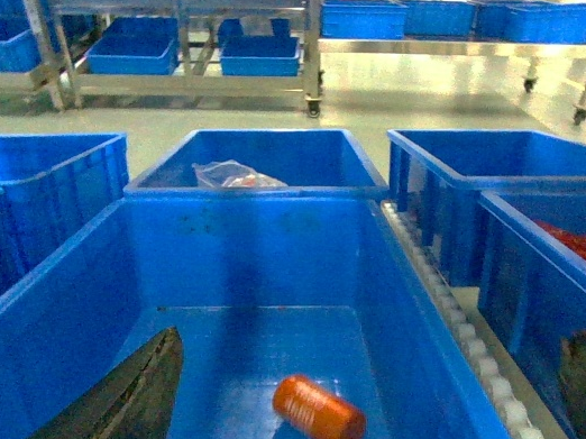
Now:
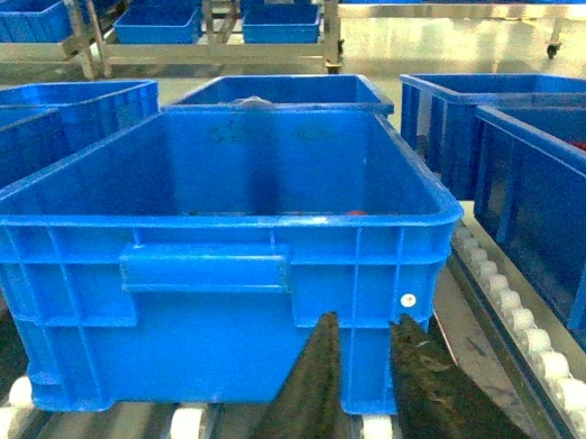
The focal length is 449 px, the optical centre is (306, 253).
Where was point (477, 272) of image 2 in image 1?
[488, 392]
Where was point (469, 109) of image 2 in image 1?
[472, 195]
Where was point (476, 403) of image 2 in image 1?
on the gripper
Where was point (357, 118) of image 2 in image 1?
[348, 207]
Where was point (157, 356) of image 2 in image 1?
out of view
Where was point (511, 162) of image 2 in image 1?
[526, 272]
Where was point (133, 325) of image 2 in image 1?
out of view
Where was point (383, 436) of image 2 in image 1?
out of view
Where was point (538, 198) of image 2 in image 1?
[562, 324]
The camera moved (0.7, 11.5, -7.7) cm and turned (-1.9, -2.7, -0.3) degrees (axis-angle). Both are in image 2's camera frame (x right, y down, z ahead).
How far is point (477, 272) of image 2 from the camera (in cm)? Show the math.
Match in image 1: (488, 392)
Lens distortion: small
Corrected for the turn = (488, 392) rotated by (1.9, 2.7, 0.3) degrees = (510, 380)
Parallax in y = 380 - 272 = 108 px
Pixels from centre = 380 - 253 = 127 px
Depth = (focal length · move down - pixels from centre · move ahead) / parallax = (449 · 11.5 - 127 · (-7.7)) / 108 = (5163.5 - (-977.9)) / 108 = 6141.4 / 108 = 56.9 cm
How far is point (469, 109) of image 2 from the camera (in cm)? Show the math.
Match in image 1: (472, 195)
Lens distortion: small
Corrected for the turn = (472, 195) rotated by (1.9, 2.7, 0.3) degrees = (498, 179)
Parallax in y = 179 - 109 = 70 px
Pixels from centre = 179 - 253 = -74 px
Depth = (focal length · move down - pixels from centre · move ahead) / parallax = (449 · 11.5 - (-74) · (-7.7)) / 70 = (5163.5 - 569.8) / 70 = 4593.7 / 70 = 65.6 cm
